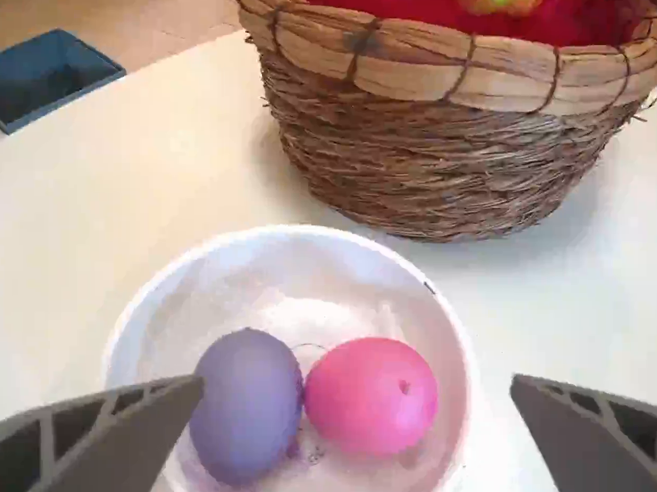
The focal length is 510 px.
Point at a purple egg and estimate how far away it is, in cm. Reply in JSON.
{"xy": [244, 413], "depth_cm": 16.6}
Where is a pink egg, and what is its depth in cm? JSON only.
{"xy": [368, 395], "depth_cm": 16.1}
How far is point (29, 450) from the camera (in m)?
0.074
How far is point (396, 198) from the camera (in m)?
0.263
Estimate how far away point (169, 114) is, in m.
0.360
